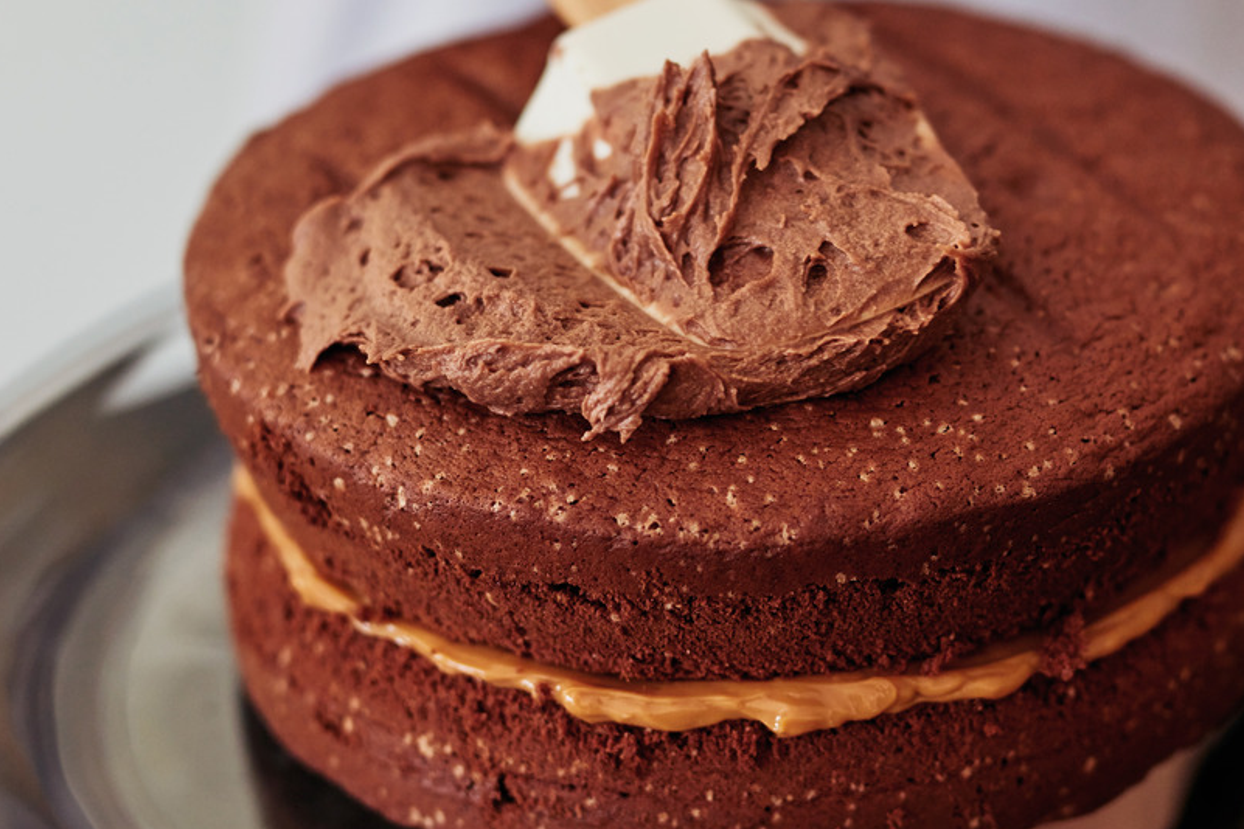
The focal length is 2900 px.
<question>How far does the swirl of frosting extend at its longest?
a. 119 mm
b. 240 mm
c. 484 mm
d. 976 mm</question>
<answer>a</answer>
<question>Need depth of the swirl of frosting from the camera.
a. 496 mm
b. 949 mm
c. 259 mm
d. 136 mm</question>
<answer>a</answer>
